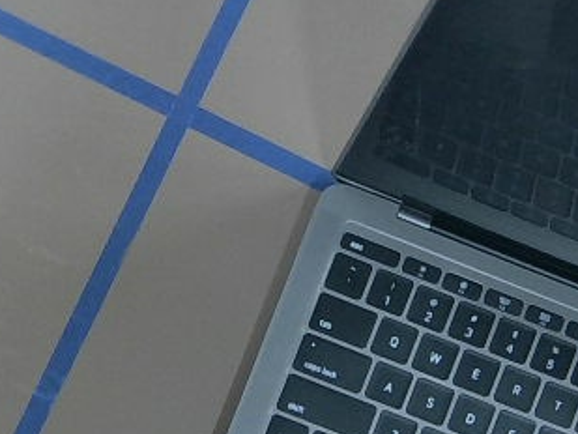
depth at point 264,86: 38.5 cm
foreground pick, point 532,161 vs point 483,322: point 532,161
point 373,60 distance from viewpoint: 38.9 cm
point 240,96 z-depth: 38.4 cm
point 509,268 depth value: 38.1 cm
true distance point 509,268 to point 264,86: 13.4 cm
